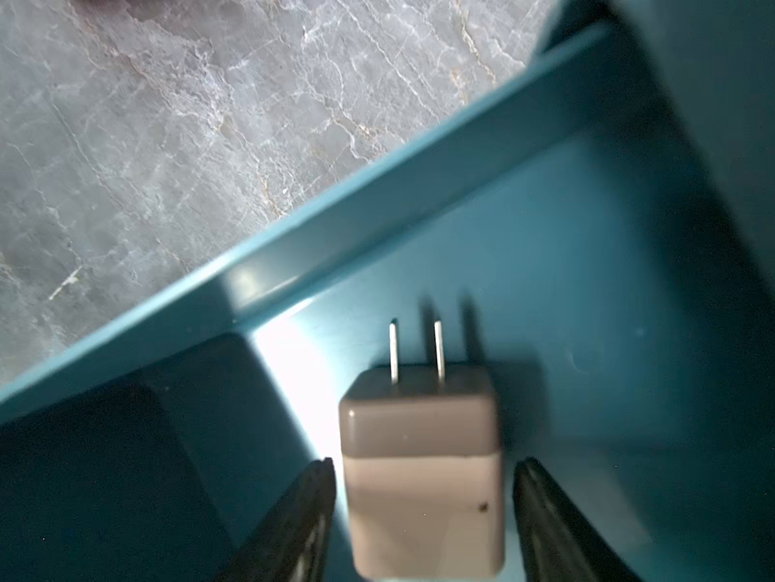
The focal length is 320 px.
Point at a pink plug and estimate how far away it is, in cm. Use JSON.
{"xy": [421, 509], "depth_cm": 7.9}
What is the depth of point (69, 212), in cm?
18.1
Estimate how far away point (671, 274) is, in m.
0.096
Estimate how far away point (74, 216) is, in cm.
18.1
